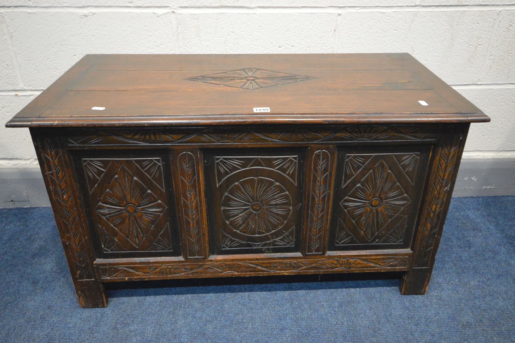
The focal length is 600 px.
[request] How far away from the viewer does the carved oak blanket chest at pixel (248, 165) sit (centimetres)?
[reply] 139.8
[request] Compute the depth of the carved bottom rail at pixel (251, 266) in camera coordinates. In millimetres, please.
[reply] 1534
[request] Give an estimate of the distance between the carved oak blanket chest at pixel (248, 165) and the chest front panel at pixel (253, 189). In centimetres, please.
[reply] 6.7
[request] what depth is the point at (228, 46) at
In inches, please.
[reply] 69.6
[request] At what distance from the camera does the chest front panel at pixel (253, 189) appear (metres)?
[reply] 1.432
